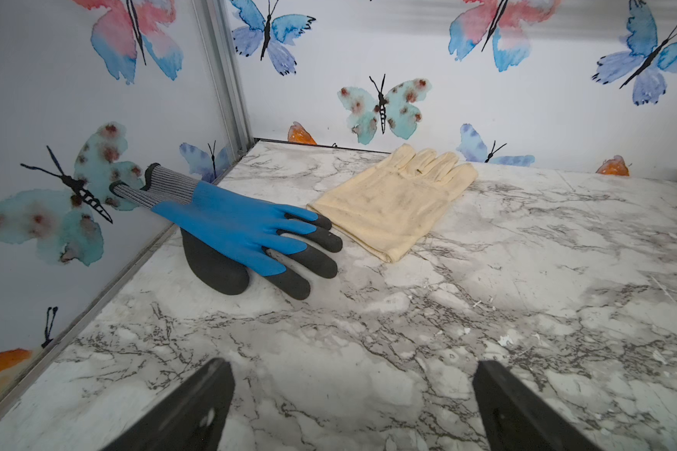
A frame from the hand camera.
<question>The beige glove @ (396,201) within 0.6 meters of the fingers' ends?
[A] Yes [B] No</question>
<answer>A</answer>
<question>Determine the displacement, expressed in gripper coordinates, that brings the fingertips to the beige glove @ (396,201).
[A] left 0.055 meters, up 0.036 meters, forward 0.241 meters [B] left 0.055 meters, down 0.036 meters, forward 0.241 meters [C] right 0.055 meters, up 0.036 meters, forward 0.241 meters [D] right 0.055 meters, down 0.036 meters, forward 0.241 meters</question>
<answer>D</answer>
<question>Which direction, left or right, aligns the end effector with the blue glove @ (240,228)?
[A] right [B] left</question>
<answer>B</answer>
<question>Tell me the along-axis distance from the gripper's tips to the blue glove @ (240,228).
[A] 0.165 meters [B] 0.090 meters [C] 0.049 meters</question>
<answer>A</answer>
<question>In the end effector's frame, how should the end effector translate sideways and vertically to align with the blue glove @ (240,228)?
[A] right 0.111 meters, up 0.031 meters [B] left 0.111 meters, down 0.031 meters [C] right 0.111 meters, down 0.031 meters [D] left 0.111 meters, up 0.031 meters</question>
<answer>B</answer>
